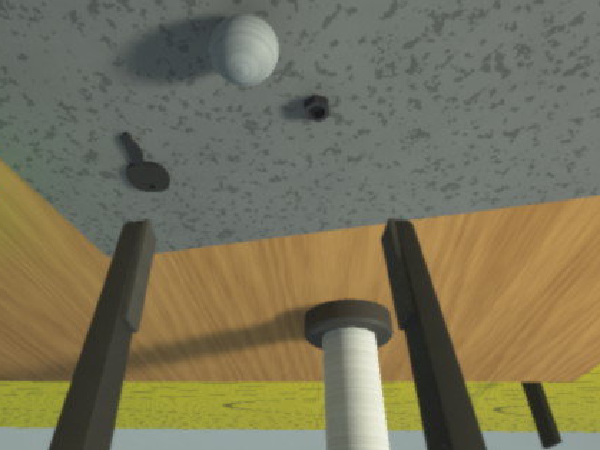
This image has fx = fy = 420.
What is the distance between the camera and the nut at (317, 113) (millimetres)? 228 millimeters.
How far away does the spot at (500, 109) sit from the point where this was shot (millimetres)? It's about 231 millimeters away.
Between the spot at (49, 237) and the spot at (315, 7), how far is it (millimetres)? Estimated: 278 millimeters.
The spot at (594, 305) farther than the key at (143, 169) by (millimetres)? Roughly 170 millimeters farther from the camera.
